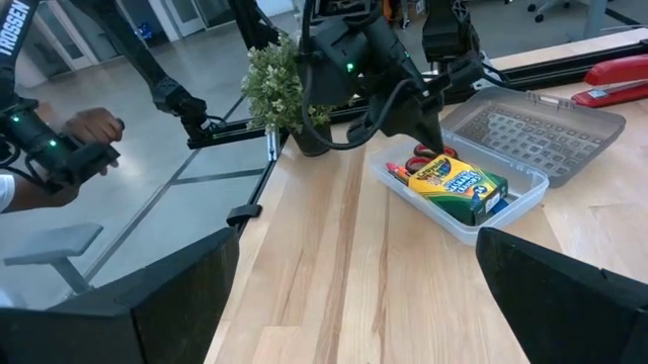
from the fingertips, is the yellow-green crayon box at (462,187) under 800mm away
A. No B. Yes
B
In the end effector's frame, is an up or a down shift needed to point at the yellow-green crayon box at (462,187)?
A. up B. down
B
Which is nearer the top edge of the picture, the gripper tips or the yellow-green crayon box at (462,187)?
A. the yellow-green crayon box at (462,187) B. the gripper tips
A
